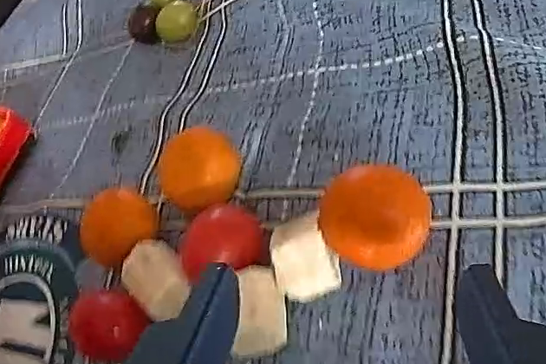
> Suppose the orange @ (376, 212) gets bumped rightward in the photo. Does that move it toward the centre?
No
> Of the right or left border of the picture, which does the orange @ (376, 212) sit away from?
Left
